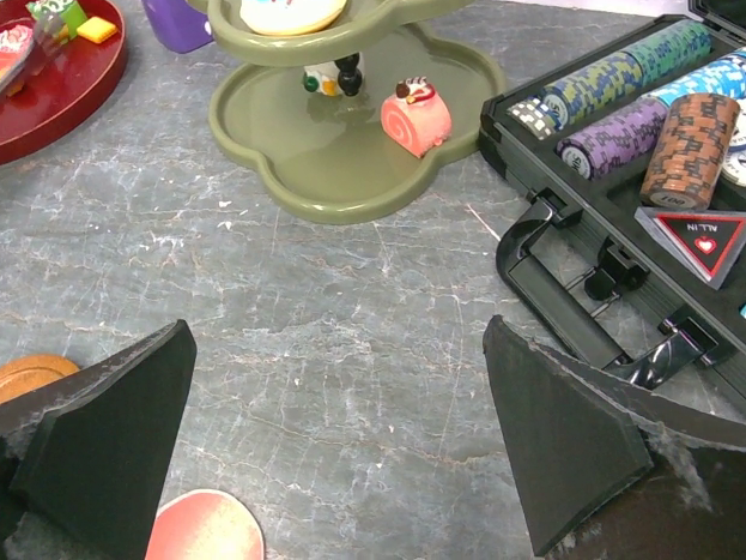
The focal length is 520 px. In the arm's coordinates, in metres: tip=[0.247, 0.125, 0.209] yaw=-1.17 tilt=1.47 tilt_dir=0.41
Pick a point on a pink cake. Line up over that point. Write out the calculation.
Pink cake: at (414, 110)
Spot straight below the gripper: (385, 481)
Gap right in the picture ≈ 0.039 m
Gap up in the picture ≈ 0.272 m
Picture right, in the arm's axes = (cos(yaw), sin(yaw)) = (cos(-1.17), sin(-1.17)) = (0.390, -0.921)
Picture up, in the arm's axes = (-sin(yaw), cos(yaw)) = (0.921, 0.390)
Move = gap right × picture right + gap up × picture up = 0.039 × (0.390, -0.921) + 0.272 × (0.921, 0.390) = (0.266, 0.070) m
Goal = tip + move = (0.247, 0.125) + (0.266, 0.070) = (0.513, 0.195) m
Distance to move = √(0.266² + 0.070²) = 0.275 m
Lined up before the move (within 0.02 m)? 0.275 ≥ 0.02, so no
